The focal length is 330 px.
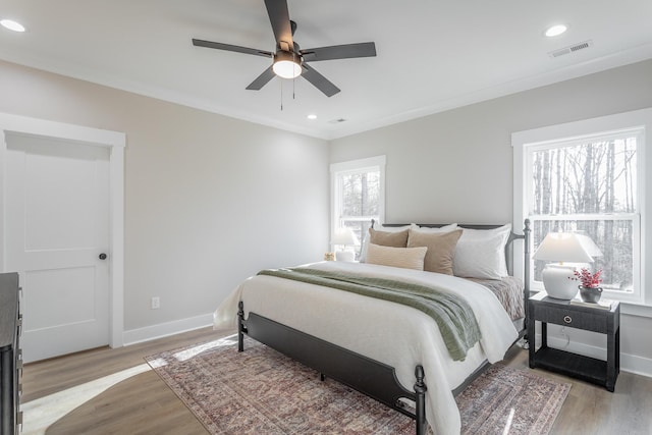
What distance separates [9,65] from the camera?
2775mm

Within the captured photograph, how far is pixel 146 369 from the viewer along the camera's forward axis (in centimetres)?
281

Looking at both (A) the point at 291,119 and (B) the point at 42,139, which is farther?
(A) the point at 291,119

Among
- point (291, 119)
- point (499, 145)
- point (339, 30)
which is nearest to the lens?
point (339, 30)

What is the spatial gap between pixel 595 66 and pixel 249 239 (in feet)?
13.2

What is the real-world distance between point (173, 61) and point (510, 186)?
3479 millimetres

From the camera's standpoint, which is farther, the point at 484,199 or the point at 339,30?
the point at 484,199

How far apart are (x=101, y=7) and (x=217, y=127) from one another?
1.89m

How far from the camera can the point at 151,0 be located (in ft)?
6.96

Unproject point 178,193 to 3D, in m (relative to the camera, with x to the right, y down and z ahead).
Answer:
(-1.67, -0.28, 3.73)

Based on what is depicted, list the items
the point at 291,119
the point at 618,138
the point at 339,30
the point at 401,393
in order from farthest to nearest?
1. the point at 291,119
2. the point at 618,138
3. the point at 339,30
4. the point at 401,393

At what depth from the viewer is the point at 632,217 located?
281 cm

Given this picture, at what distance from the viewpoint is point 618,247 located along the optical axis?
291cm

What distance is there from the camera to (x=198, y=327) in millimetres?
3877

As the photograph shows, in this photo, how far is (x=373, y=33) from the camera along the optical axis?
2.49m

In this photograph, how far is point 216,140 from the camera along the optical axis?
4.05 m

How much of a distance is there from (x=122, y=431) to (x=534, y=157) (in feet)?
13.5

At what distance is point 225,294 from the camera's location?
163 inches

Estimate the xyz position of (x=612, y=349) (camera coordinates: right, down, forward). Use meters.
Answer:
(2.12, 0.98, 2.44)

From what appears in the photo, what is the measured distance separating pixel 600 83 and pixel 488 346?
2.54m

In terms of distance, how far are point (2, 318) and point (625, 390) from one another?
370 cm

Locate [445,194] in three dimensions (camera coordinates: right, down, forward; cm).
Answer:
(144, -28, 396)

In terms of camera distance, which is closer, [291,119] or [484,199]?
[484,199]
